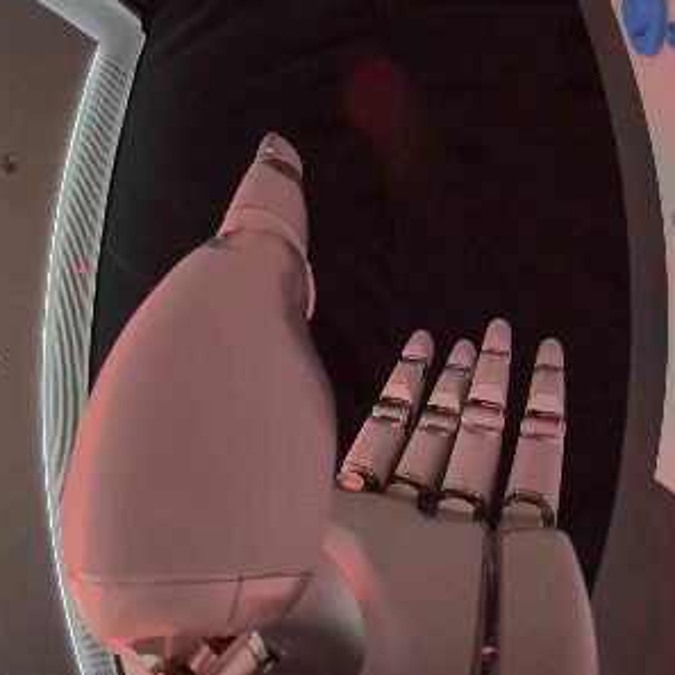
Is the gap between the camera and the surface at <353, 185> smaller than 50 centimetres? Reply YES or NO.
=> NO
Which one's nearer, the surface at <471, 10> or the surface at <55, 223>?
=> The surface at <471, 10>
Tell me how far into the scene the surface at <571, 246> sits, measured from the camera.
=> 43.7 centimetres
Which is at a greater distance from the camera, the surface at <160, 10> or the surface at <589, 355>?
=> The surface at <160, 10>
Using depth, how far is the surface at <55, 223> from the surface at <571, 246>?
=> 158.9 centimetres
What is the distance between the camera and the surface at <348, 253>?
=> 60.5 centimetres
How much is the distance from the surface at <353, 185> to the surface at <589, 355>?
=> 51.6 centimetres
